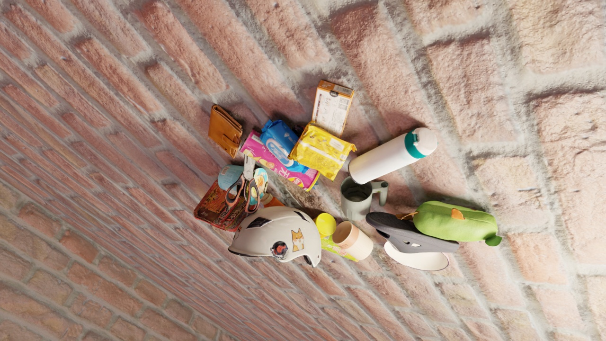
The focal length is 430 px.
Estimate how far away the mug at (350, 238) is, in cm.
135.7
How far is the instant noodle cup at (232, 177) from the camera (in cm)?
128.8
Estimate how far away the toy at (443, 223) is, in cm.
106.5
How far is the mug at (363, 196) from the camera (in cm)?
114.2
